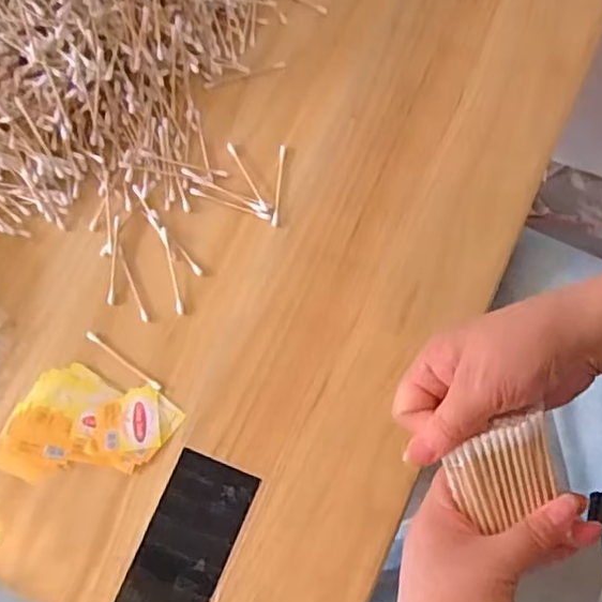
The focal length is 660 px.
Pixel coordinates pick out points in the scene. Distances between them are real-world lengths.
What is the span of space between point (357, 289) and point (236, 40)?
0.838 ft

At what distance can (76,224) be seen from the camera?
1.788ft

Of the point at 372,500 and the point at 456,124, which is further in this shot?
the point at 456,124

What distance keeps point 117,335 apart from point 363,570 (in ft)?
0.813

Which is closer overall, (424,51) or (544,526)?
(544,526)

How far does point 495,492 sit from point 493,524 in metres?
0.017

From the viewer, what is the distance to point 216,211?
53.6 centimetres

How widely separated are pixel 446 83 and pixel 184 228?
246 millimetres

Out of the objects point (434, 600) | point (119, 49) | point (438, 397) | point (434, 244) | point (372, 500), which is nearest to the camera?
point (434, 600)

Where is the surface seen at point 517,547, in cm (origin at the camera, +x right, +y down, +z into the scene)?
(11.0, 12.6, 32.3)

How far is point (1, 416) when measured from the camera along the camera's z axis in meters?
0.500

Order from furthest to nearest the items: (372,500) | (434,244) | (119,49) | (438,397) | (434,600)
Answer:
(119,49) → (434,244) → (372,500) → (438,397) → (434,600)

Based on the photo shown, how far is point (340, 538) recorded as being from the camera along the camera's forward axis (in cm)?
43.8

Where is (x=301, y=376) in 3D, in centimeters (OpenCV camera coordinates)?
(0.1, 5.5, 47.8)

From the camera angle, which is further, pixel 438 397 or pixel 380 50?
pixel 380 50

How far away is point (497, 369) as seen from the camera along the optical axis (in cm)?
32.8

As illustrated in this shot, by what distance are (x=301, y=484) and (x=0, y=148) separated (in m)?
0.348

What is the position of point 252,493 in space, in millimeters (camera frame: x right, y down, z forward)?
(-33, 134, 459)

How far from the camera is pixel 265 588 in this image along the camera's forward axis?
429 mm

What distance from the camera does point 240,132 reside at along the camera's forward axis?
0.555 m

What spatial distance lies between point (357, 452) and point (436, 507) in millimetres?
117

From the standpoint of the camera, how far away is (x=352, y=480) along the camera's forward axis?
17.80 inches

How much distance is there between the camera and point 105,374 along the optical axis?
50.1 cm
